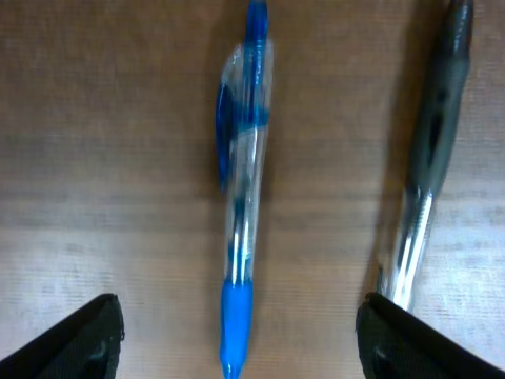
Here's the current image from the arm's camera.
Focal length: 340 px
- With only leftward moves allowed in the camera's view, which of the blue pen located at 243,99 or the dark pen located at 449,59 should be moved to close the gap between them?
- The dark pen.
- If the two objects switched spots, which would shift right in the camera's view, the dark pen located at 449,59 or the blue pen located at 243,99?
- The blue pen.
